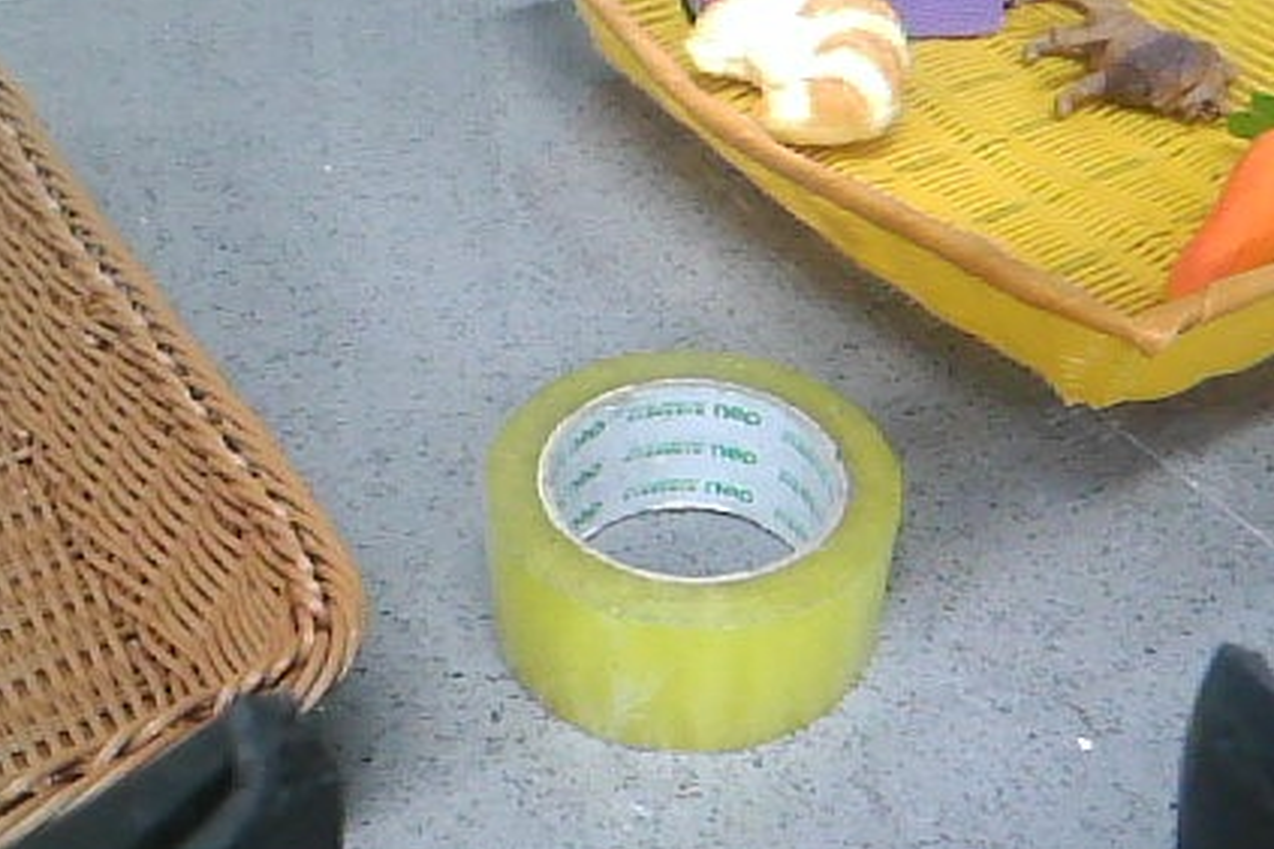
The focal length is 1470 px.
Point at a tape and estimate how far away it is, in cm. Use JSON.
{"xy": [652, 657], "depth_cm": 35.7}
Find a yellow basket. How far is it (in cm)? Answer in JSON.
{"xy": [1040, 227], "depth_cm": 57.3}
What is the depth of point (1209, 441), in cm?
49.6
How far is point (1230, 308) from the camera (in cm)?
41.9
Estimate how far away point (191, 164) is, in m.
0.572
